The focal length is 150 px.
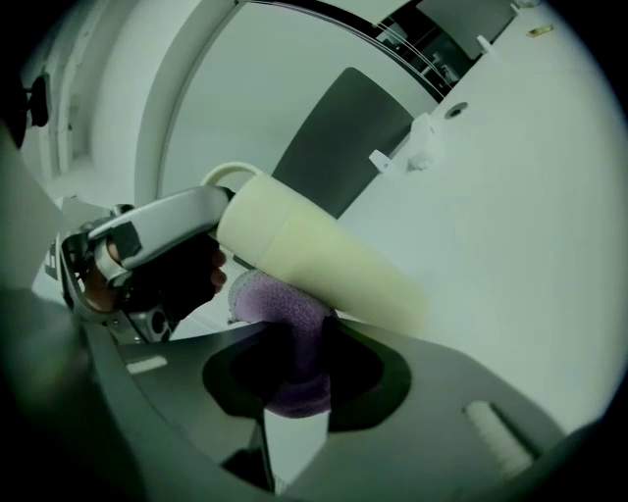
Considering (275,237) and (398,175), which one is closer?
(275,237)

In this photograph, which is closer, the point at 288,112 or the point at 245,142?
the point at 288,112

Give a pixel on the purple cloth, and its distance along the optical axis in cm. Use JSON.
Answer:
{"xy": [280, 309], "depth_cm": 9.1}

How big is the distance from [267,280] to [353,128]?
424 mm

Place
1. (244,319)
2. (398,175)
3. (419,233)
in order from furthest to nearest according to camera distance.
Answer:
(398,175) → (419,233) → (244,319)

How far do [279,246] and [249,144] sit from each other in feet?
2.202

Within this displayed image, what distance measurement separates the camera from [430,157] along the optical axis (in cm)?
19.6

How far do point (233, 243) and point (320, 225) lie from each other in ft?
0.162

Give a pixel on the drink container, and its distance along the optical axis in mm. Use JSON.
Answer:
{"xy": [314, 250], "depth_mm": 79}

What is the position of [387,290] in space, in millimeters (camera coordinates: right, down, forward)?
(49, 27, 87)

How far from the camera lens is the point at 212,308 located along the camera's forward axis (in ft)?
2.253

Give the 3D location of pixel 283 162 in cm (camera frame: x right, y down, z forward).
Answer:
(-7.8, -24.8, 38.9)

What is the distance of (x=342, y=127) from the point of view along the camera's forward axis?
0.320 metres

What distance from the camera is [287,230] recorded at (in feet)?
0.247

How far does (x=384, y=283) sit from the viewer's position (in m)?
0.087

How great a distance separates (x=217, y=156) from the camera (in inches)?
22.03

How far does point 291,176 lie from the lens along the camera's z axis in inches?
16.21

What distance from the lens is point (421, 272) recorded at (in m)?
0.145

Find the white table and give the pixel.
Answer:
(510, 197)

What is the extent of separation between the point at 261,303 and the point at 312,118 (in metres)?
0.439
